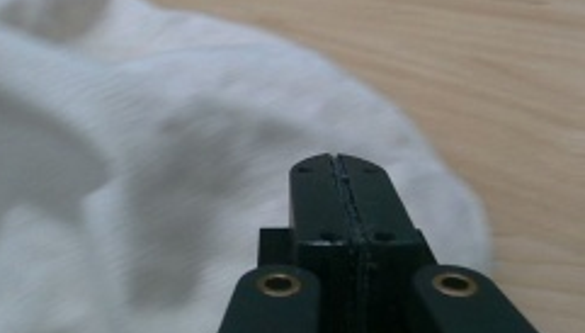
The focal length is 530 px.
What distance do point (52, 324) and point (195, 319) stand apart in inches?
1.84

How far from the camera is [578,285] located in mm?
176

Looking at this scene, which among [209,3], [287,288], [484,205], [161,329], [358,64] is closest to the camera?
[287,288]

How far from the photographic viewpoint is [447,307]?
66 mm

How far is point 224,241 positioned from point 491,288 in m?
0.117

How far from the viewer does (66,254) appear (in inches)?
6.97

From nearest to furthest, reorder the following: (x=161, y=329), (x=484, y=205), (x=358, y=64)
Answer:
(x=161, y=329)
(x=484, y=205)
(x=358, y=64)

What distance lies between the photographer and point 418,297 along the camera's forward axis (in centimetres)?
7.0

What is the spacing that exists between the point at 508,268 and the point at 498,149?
5.6 cm

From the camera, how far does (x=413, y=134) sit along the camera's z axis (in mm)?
218

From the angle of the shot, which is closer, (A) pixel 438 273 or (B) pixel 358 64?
(A) pixel 438 273

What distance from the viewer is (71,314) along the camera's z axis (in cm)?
17.1

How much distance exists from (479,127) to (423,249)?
0.525 feet

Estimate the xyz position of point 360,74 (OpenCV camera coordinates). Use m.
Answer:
(0.033, -0.045, 0.255)

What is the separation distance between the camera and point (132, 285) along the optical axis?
16.9 cm

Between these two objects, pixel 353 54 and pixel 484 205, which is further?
pixel 353 54

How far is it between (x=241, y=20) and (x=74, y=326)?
0.187 metres

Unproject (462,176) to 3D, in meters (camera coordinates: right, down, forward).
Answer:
(0.067, 0.004, 0.210)

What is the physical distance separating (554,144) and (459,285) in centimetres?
16.8

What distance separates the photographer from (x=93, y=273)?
0.173m

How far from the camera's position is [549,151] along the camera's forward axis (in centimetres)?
21.4

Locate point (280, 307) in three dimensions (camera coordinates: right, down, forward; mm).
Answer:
(-2, 18, 67)

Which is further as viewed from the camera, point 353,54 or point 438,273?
point 353,54
